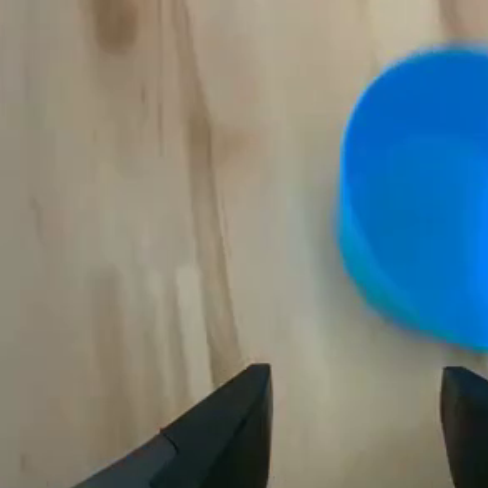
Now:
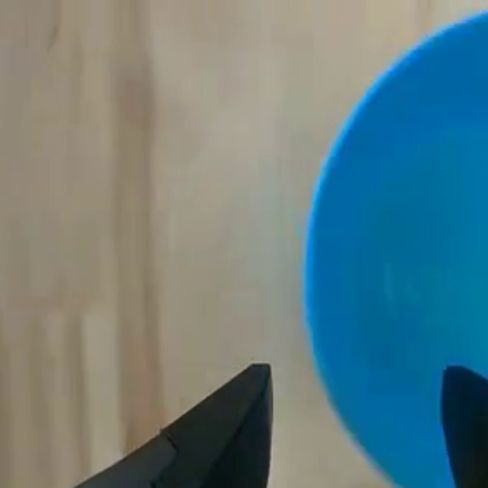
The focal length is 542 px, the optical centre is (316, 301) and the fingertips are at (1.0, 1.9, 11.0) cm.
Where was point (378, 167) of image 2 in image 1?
[370, 171]
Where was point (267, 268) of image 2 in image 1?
[301, 245]
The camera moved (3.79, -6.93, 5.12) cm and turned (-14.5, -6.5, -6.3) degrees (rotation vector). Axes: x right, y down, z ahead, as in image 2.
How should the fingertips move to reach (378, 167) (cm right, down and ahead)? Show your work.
Match in image 1: (370, 171)
Lens distortion: small
With the camera's turn undone = (370, 171) rotated by (14.5, 6.5, 6.3) degrees = (466, 20)
Shift in y = 20 - 167 = -147 px
Pixels from centre = 20 - 301 = -281 px
Depth = (focal length · move down - pixels from centre · move ahead) / shift = (542 · (-6.93) - (-281) · 5.12) / (-147) = (-3756.06 - (-1438.72)) / (-147) = -2317.34 / (-147) = 15.8 cm
Right of the camera = (x - centre x) · depth / focal length = (378 - 316) · 15.8 / 542 = 1.8 cm
Down from the camera = (y - centre y) · depth / focal length = (167 - 301) · 15.8 / 542 = -3.9 cm
From the fingertips = (right, down, depth) - fingertips = (1.8, -3.9, 15.8) - (1.0, 1.9, 11.0) = (0.8, -5.8, 4.8) cm
Would closing now pinch that exact spot? no
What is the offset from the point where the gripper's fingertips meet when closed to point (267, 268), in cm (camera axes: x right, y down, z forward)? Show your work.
Match in image 1: (301, 245)
Lens distortion: small
With the camera's turn undone = (301, 245) rotated by (14.5, 6.5, 6.3) degrees = (378, 101)
Shift in y = 101 - 268 = -167 px
Pixels from centre = 101 - 301 = -200 px
Depth = (focal length · move down - pixels from centre · move ahead) / shift = (542 · (-6.93) - (-200) · 5.12) / (-167) = (-3756.06 - (-1024)) / (-167) = -2732.06 / (-167) = 16.4 cm
Right of the camera = (x - centre x) · depth / focal length = (267 - 316) · 16.4 / 542 = -1.5 cm
Down from the camera = (y - centre y) · depth / focal length = (268 - 301) · 16.4 / 542 = -1.0 cm
From the fingertips = (right, down, depth) - fingertips = (-1.5, -1.0, 16.4) - (1.0, 1.9, 11.0) = (-2.5, -2.9, 5.4) cm
Would closing now pinch that exact spot? no
